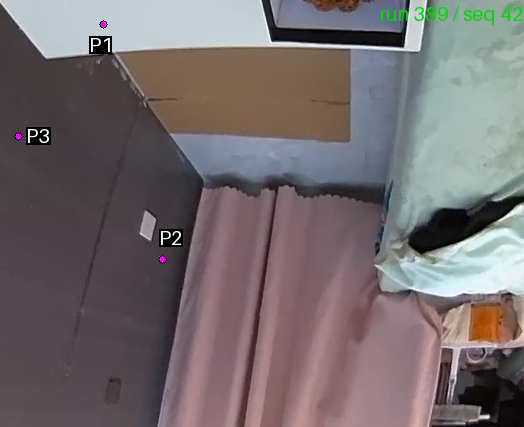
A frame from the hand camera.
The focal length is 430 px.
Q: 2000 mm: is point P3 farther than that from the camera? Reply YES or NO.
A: NO.
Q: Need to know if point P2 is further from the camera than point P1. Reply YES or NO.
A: YES.
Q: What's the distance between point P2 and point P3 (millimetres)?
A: 883 mm.
